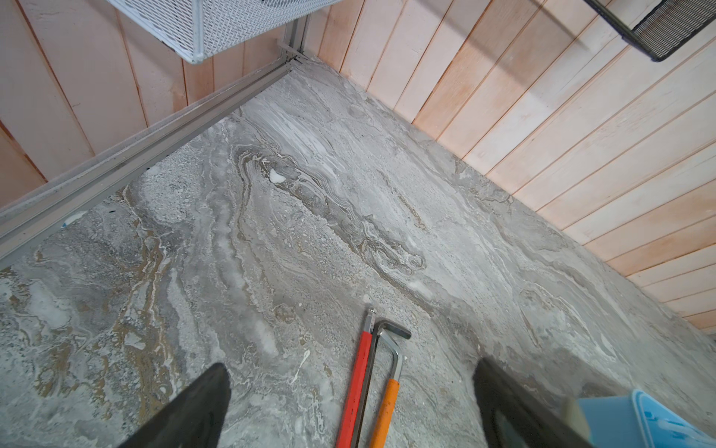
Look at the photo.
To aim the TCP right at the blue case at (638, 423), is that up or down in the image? down
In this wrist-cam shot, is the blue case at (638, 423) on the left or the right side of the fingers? right
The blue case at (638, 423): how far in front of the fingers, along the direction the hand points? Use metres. 0.085
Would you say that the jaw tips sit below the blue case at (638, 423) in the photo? no
